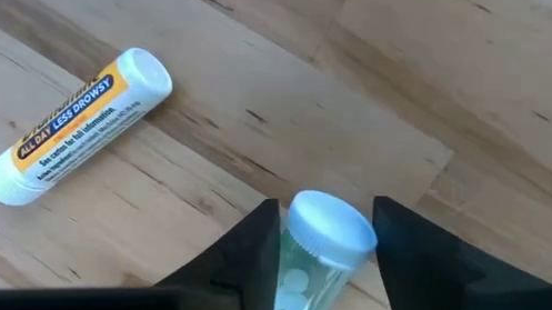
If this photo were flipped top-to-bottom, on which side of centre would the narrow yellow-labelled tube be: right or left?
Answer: left
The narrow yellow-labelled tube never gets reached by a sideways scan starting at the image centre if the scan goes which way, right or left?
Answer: right
